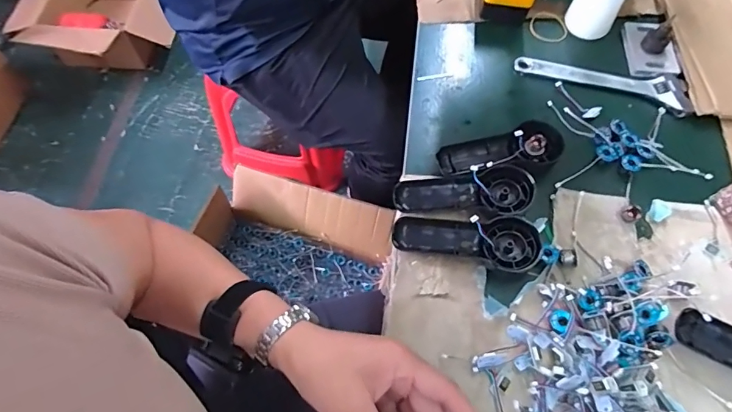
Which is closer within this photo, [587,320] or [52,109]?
[587,320]

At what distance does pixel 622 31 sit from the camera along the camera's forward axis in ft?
2.11

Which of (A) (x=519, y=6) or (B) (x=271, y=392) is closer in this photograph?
(B) (x=271, y=392)

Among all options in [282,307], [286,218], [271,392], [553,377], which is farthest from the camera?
[286,218]

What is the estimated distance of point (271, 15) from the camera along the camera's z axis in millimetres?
781

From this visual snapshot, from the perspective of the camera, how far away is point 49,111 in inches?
61.61

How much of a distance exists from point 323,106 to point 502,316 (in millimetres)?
525

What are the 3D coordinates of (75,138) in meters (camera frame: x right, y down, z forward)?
(-0.947, -0.219, 1.432)

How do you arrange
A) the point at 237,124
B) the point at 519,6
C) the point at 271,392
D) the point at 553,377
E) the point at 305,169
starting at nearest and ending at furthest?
the point at 553,377
the point at 271,392
the point at 519,6
the point at 305,169
the point at 237,124

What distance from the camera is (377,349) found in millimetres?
324

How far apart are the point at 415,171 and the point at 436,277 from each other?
0.14m

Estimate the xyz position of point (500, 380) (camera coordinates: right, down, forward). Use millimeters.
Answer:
(128, 166, 418)

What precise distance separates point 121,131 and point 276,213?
773 mm

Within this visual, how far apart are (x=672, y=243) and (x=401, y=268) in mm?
305

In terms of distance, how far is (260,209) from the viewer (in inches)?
40.92

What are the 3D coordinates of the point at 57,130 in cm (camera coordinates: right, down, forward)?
(-101.5, -24.7, 144.7)

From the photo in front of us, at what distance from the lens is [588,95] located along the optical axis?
59.4cm

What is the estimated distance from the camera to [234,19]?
2.521 ft

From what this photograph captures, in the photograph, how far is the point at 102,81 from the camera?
1567mm

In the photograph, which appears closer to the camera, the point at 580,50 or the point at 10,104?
the point at 580,50

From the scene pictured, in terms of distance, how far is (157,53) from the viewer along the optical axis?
5.106 ft

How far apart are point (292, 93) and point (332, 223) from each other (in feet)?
1.03

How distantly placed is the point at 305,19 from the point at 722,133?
667 mm
